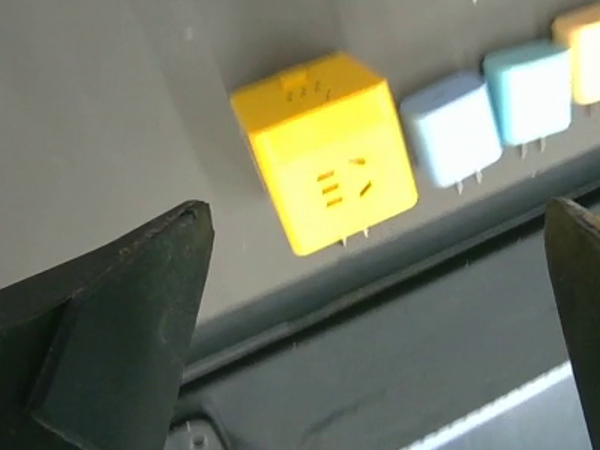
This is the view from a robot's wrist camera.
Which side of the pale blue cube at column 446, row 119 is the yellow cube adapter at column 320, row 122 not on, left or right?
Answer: Right.
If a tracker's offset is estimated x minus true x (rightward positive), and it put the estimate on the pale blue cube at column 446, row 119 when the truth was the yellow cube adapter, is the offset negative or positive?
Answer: Positive.
